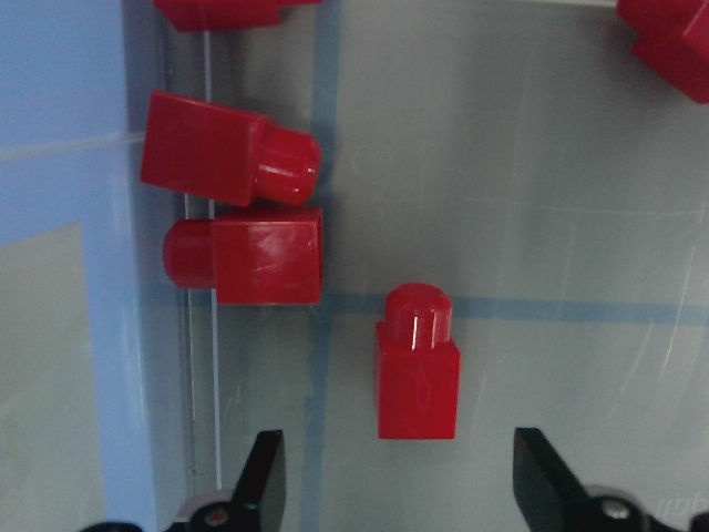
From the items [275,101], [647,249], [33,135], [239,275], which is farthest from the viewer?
[647,249]

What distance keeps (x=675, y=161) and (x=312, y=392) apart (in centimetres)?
18.9

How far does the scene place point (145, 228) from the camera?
0.193 meters

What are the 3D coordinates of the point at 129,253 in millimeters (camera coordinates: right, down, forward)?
(-83, -5, 187)

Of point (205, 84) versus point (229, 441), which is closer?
point (205, 84)

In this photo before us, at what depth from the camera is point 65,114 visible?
0.151 m

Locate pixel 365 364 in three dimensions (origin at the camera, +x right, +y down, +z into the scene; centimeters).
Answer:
(0.4, 4.4, 23.7)

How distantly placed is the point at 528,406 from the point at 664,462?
0.081m

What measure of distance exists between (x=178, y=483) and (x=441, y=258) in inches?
6.32

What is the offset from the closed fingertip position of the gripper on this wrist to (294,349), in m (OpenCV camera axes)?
(-0.041, -0.020, 0.073)

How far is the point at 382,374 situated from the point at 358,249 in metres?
0.056

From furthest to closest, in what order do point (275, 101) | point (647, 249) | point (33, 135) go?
point (647, 249), point (275, 101), point (33, 135)

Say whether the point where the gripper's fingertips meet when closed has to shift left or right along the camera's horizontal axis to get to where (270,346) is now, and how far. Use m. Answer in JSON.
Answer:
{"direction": "left", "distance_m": 0.052}

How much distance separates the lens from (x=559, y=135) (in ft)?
0.701

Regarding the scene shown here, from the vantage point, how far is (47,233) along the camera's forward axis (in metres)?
0.140

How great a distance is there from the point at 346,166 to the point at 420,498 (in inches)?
6.62

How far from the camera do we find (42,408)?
13.7 centimetres

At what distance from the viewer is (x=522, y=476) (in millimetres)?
143

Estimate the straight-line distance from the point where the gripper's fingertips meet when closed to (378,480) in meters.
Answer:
0.105

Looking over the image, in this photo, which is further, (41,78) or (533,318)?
(533,318)

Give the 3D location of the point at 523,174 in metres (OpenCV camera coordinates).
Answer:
(0.070, -0.040, 0.217)

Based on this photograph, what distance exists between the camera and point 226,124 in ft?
0.559

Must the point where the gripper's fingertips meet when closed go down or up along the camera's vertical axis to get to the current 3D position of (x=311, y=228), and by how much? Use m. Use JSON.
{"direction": "up", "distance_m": 0.071}

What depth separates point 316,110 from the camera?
0.205 m

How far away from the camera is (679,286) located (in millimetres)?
235

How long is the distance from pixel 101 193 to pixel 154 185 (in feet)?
0.055
